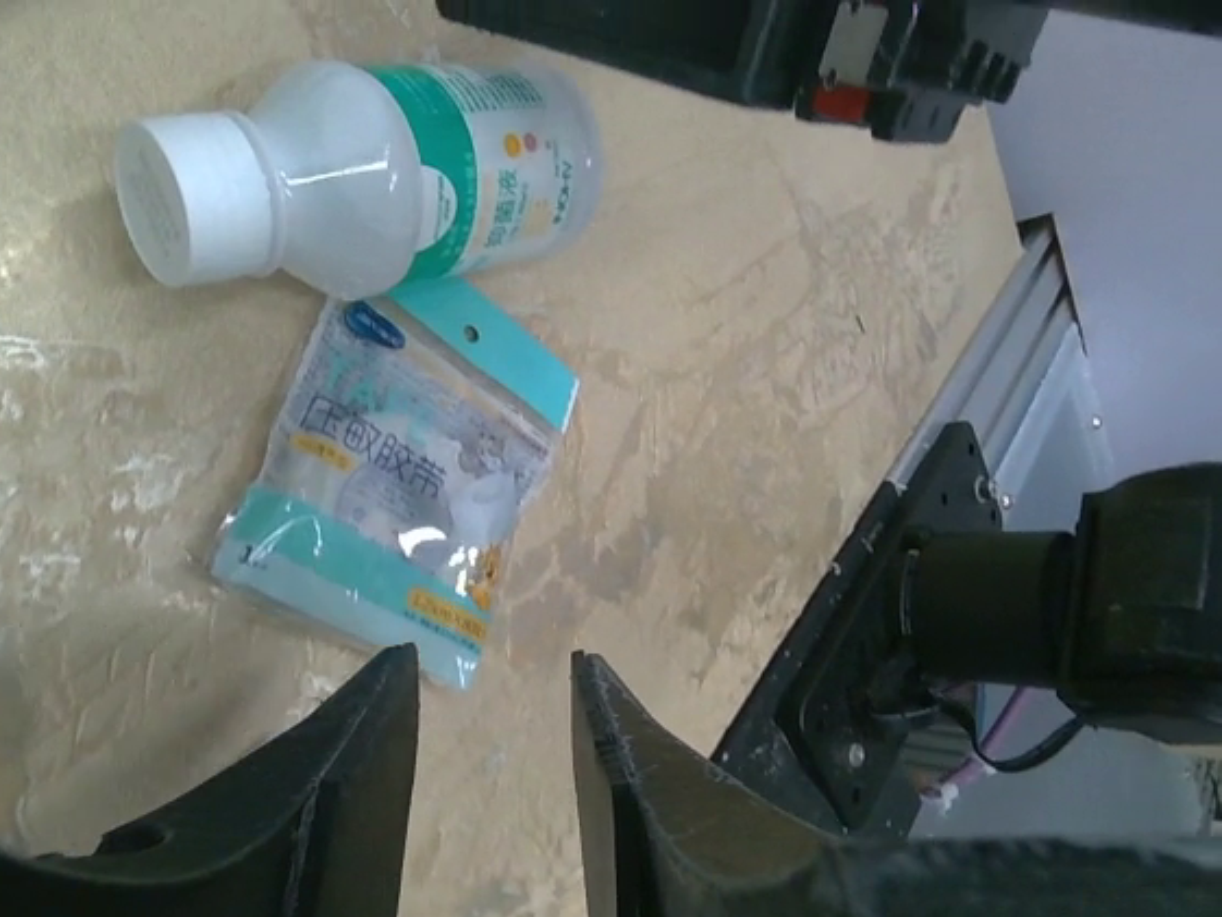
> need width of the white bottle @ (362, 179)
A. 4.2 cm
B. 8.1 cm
A. 4.2 cm
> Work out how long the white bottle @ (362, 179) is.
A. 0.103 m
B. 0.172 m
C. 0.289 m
A. 0.103 m
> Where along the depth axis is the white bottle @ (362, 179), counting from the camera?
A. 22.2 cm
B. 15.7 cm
B. 15.7 cm
